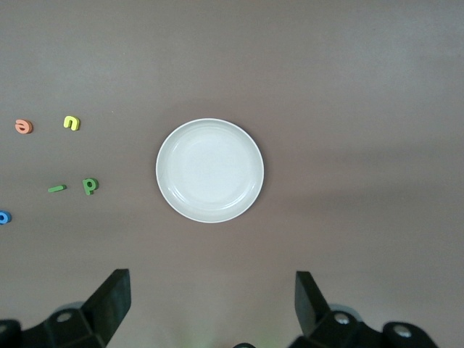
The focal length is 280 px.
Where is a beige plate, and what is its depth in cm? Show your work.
Pixel: (210, 170)
Edges: (155, 170), (264, 170)
Span in the image = 264 - 155 = 109 px
Real span ~ 19.9 cm
Depth = focal length * real span / span in the image = 280 * 19.9 / 109 = 51.1 cm
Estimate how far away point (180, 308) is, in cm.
62.0
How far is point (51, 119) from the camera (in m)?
0.517
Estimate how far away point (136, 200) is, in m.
0.556
